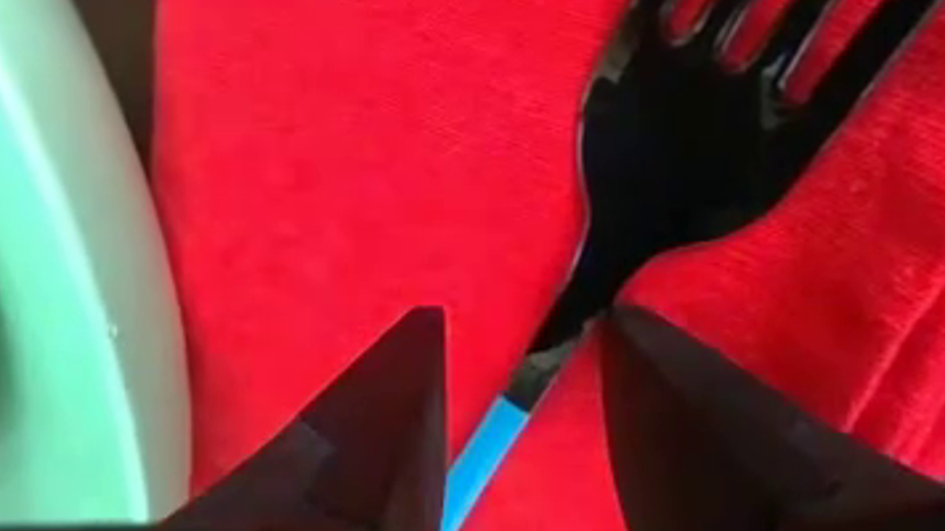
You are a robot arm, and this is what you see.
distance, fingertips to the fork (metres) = 0.035
